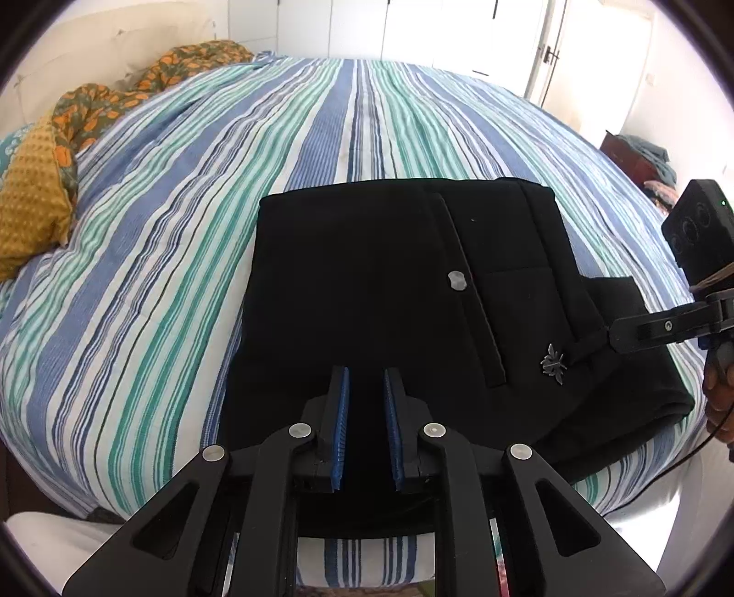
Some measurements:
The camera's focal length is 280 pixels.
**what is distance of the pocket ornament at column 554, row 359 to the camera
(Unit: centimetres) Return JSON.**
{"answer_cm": 13.1}

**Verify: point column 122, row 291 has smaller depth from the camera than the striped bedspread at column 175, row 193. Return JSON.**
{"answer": true}

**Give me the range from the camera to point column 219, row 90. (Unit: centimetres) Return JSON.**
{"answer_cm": 49.8}

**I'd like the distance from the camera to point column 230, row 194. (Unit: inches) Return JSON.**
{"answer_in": 10.3}

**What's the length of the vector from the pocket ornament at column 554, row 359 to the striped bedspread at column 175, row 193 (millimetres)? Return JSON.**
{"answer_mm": 392}

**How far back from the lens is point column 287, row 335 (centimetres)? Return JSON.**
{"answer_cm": 14.2}

